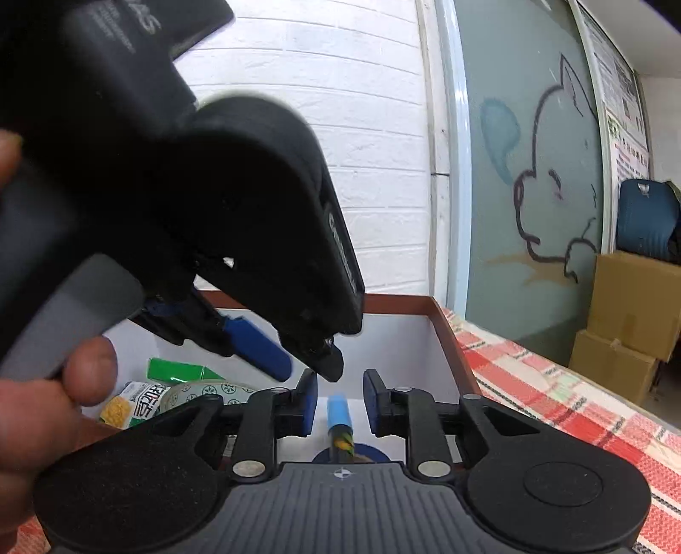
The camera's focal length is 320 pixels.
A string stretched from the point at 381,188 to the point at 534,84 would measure 64.2 centimeters.
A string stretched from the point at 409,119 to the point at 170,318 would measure 58.6 centimeters.
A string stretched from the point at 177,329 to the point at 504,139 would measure 78.0 centimeters.
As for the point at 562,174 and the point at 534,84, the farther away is the point at 562,174.
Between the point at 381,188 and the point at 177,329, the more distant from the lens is the point at 381,188.
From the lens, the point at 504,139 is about 62.0 centimeters away.
